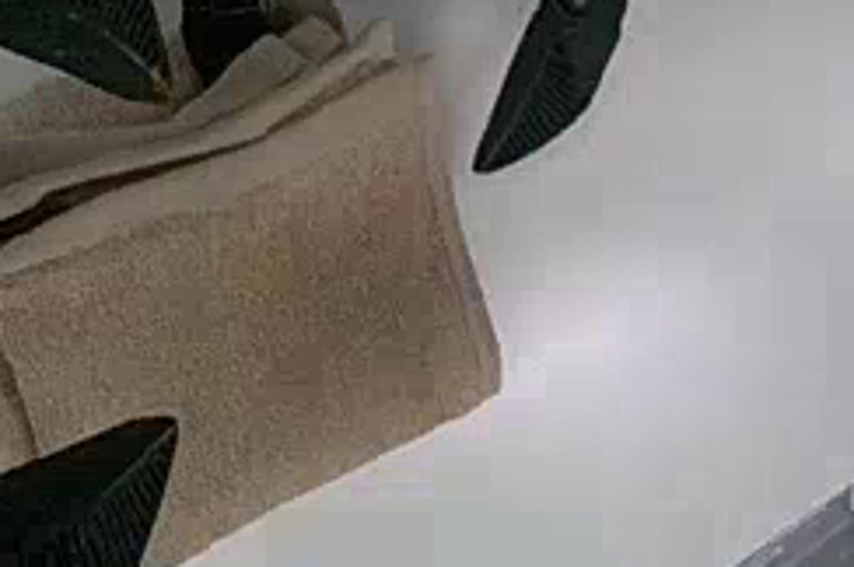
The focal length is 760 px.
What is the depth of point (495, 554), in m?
0.434
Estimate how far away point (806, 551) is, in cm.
199.8
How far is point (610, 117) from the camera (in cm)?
38.9
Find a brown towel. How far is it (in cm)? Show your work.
Position in the image: (197, 267)
Edge pixels: (118, 111), (230, 531)
Size in the image = sqrt((230 - 118)^2 + (531 - 111)^2) = 435 px
True size ≈ 16.5 cm
Depth = focal length * true size / size in the image = 760 * 16.5 / 435 = 28.8 cm
